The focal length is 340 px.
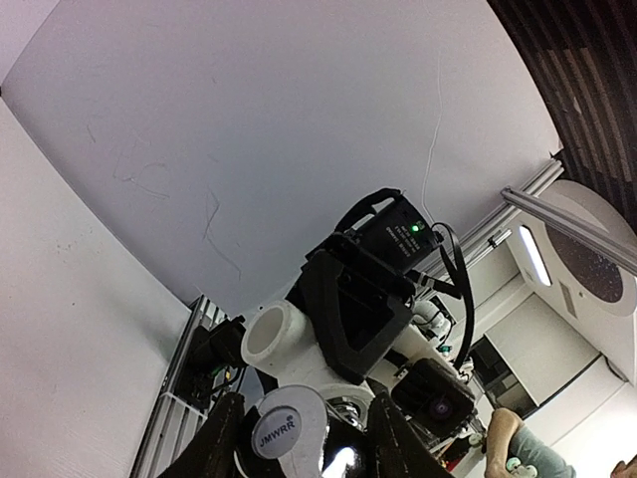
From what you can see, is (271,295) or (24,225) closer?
(24,225)

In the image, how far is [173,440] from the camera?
0.432 m

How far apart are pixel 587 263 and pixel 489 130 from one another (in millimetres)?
2725

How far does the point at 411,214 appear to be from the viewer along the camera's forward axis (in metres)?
0.258

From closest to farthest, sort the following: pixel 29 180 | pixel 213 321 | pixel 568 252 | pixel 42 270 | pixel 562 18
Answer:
1. pixel 42 270
2. pixel 29 180
3. pixel 213 321
4. pixel 562 18
5. pixel 568 252

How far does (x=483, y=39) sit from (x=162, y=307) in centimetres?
89.3

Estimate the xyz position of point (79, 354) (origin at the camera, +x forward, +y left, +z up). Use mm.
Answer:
(407, 347, -182)

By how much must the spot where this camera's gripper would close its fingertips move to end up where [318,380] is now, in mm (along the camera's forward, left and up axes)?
(26, -3, -4)

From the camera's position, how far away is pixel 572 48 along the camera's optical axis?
1.331 m

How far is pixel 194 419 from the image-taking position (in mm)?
499

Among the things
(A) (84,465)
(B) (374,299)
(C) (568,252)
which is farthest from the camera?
(C) (568,252)

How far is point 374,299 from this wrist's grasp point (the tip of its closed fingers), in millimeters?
94

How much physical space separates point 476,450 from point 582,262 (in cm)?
258.4

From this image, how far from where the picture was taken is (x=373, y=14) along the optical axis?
0.565 m

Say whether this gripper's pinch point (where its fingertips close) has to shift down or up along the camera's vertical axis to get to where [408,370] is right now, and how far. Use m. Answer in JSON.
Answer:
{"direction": "down", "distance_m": 0.036}

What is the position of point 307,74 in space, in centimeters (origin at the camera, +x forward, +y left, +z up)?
(60.7, 0.6, 30.7)

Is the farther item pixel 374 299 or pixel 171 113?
pixel 171 113

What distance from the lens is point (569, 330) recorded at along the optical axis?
384.3 centimetres

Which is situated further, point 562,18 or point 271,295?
point 562,18

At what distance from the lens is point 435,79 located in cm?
61.6

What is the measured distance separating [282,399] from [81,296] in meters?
0.554

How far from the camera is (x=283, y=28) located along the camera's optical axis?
57.1 centimetres

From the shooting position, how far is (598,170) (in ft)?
5.945

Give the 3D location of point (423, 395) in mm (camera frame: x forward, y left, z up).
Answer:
(186, -70, -101)

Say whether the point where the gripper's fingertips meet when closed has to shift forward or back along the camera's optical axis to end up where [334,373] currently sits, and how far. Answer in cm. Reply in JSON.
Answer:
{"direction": "forward", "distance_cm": 2.8}

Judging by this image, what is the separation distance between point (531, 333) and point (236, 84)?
18.082ft

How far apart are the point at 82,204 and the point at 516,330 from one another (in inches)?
227.31
